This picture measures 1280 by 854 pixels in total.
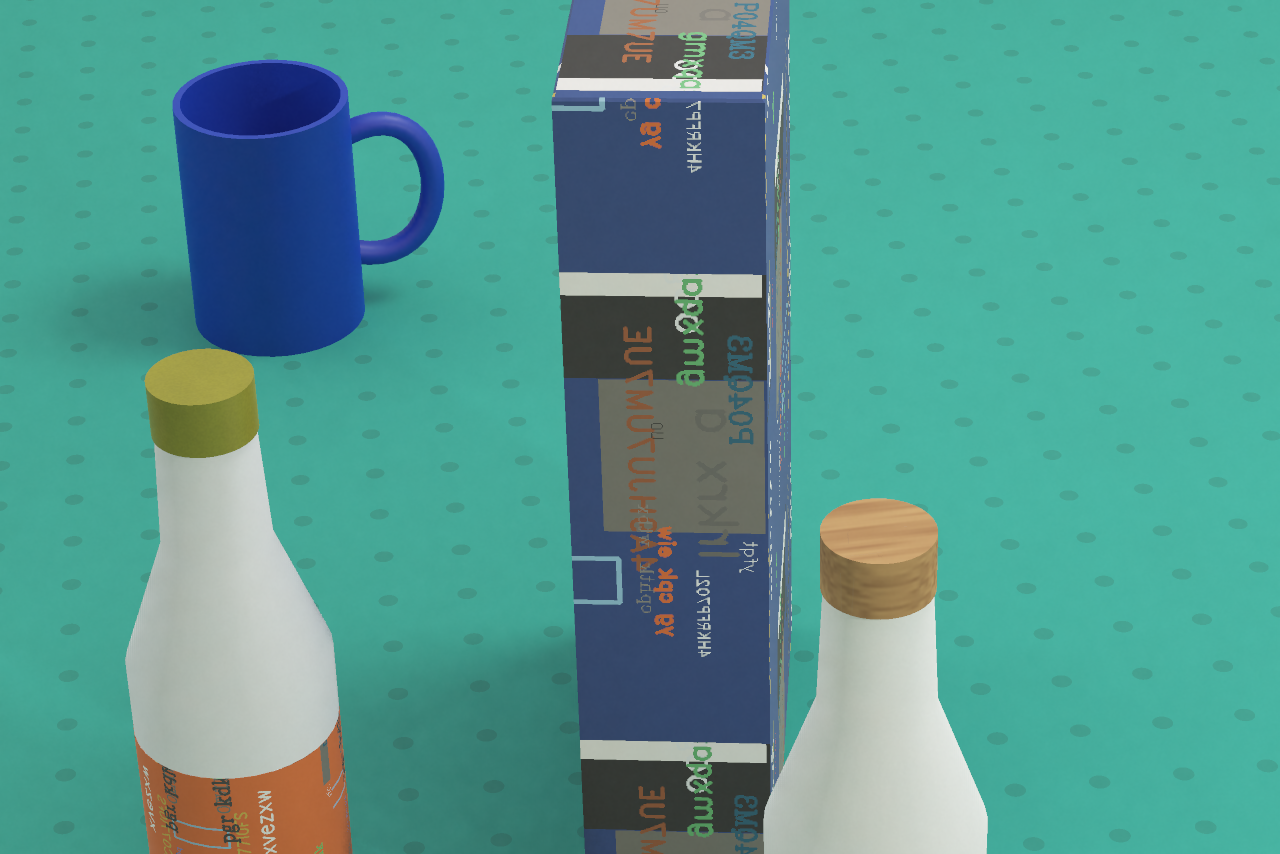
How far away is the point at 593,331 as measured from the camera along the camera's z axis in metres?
0.98

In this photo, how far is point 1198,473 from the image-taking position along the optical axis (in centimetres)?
132.7

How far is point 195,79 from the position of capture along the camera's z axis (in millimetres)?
1411

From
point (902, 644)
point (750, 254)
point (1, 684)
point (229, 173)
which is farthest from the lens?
point (229, 173)

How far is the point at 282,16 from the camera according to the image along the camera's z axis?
66.59 inches

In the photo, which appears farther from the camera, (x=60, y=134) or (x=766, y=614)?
(x=60, y=134)

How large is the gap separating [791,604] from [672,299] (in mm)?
292

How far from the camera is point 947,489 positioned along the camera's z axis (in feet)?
4.34

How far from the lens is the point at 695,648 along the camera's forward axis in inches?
40.66

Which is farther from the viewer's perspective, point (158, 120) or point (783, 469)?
point (158, 120)

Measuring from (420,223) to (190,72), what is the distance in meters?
0.26

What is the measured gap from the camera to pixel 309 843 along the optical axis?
1018 mm

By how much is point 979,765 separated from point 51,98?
2.126 feet

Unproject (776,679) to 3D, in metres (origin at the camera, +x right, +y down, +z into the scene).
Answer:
(0.043, 0.079, 1.096)

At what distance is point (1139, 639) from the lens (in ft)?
4.06

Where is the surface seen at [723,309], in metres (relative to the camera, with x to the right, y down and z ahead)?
(0.023, -0.033, 0.970)

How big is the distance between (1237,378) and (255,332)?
0.39 meters
